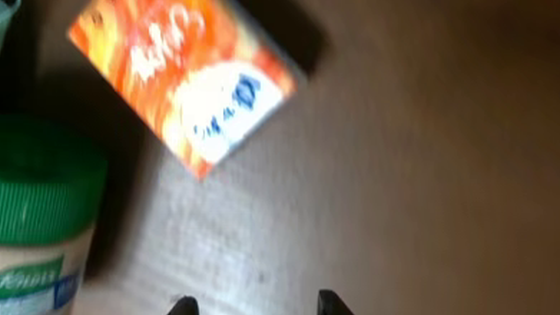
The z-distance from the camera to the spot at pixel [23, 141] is 17.1 cm.
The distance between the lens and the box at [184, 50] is 15.3 cm.
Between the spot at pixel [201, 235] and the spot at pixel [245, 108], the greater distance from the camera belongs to the spot at pixel [201, 235].
